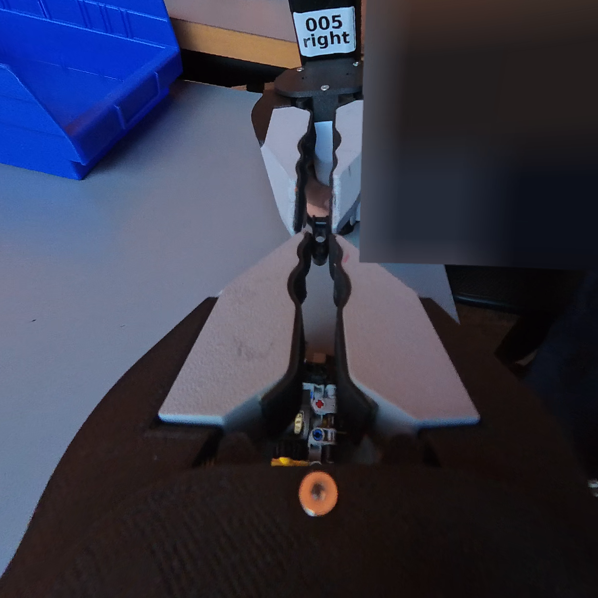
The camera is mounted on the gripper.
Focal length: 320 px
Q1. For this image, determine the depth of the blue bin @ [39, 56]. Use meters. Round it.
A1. About 0.40 m.

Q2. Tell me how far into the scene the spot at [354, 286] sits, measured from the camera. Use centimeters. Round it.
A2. The camera is 10 cm from the spot at [354, 286].

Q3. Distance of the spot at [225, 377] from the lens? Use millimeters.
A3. That's 76 mm.

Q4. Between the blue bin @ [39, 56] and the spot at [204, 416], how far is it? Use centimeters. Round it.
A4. They're about 55 cm apart.

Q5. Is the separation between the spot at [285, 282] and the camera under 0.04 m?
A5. Nope

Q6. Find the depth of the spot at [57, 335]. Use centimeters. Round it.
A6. Its depth is about 23 cm.

